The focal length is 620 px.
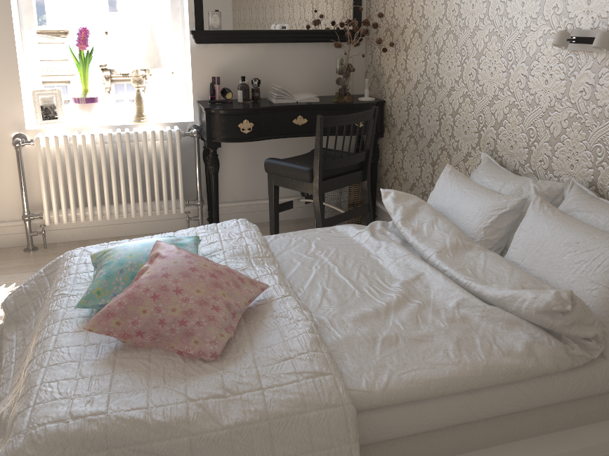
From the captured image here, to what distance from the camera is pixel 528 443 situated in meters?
1.58

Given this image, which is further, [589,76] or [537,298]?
[589,76]

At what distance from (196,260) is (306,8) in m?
2.55

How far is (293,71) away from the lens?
12.7 ft

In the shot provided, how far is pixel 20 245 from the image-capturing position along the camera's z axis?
12.3 feet

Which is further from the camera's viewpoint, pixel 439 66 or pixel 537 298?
pixel 439 66

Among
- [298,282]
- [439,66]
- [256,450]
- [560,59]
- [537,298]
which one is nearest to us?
[256,450]

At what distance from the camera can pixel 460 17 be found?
9.22ft

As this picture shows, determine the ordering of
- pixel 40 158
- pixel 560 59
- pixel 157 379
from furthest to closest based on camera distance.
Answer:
pixel 40 158, pixel 560 59, pixel 157 379

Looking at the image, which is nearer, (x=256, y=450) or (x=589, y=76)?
(x=256, y=450)

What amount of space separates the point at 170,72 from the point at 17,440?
3.00m

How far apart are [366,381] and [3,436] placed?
92 cm

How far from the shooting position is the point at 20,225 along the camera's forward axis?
3700 mm

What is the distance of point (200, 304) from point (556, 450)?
0.95 meters

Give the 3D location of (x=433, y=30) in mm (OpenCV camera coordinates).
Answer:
(655, -1006, 3075)

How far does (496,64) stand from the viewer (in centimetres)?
258

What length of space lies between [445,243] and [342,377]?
84 cm

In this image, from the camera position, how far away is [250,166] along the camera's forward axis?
3.99 metres

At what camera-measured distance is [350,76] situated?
3709 millimetres

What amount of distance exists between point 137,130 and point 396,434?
2636mm

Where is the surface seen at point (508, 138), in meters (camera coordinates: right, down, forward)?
(0.86, -0.38, 2.56)

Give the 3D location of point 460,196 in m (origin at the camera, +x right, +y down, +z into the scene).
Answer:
(0.60, -0.12, 2.38)

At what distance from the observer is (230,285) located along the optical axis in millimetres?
1670
